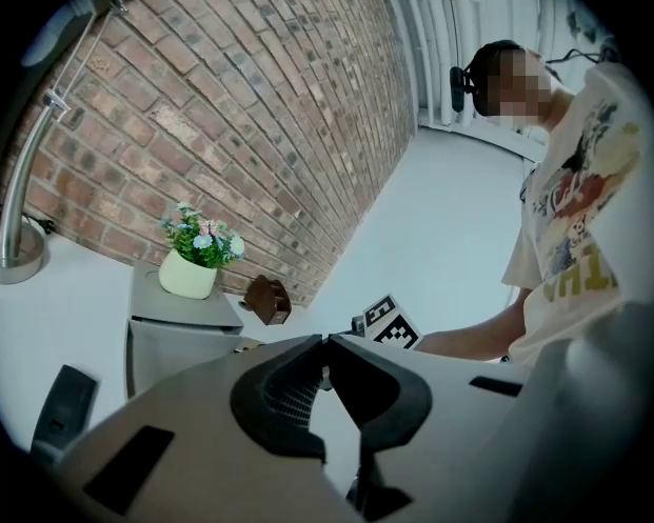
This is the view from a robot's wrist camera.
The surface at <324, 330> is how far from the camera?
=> 833 millimeters.
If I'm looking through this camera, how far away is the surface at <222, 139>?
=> 301 millimeters.
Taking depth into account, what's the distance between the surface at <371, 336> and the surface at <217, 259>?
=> 347 millimeters.
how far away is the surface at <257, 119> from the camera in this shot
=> 333 millimeters.
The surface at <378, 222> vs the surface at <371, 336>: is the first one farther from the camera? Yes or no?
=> Yes.
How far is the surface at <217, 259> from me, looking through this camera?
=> 321 millimeters.
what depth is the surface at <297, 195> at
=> 581 millimeters.
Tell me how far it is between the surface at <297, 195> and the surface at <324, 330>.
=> 694 millimeters.
